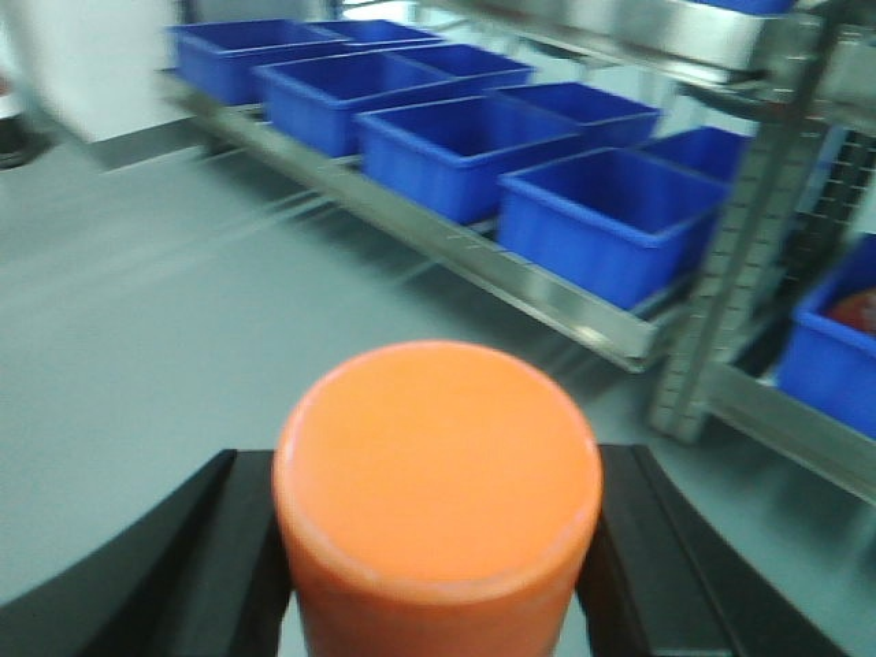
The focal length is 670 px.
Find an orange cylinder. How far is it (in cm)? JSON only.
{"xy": [438, 464], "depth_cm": 10.4}
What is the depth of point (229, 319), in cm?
173.6
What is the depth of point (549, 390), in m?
0.115
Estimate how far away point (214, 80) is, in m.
2.019
